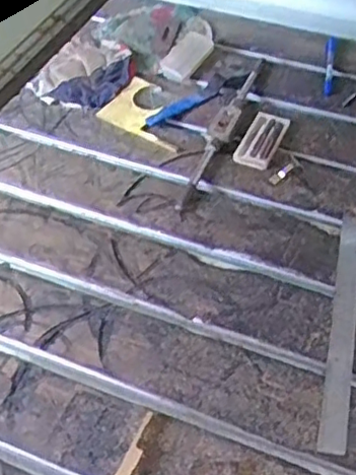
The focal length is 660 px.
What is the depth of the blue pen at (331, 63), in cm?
100.8
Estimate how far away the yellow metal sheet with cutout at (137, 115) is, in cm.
94.6
